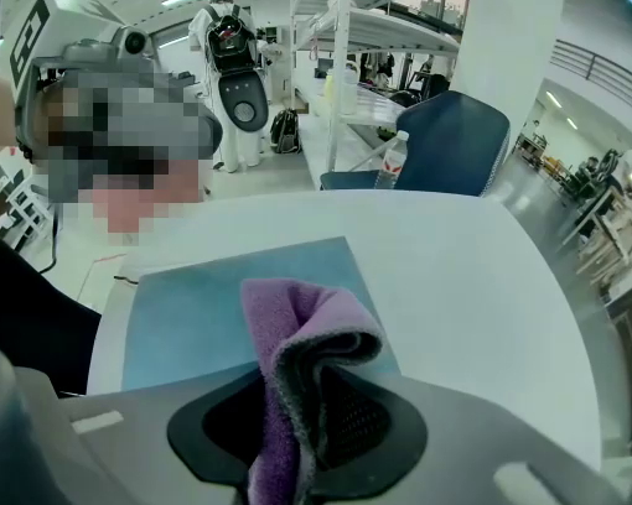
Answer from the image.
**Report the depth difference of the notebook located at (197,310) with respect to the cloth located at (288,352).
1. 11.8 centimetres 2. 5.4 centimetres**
2.

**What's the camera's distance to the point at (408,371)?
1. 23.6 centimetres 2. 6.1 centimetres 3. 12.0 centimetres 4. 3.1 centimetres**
3.

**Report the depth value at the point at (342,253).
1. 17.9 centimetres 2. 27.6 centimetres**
1.

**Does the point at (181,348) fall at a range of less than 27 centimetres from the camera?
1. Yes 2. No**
1.

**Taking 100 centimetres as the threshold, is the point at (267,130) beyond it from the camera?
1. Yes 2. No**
1.

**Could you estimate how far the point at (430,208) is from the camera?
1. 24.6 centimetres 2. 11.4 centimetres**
1.

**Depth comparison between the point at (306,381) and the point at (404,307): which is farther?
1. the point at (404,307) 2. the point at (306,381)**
1.

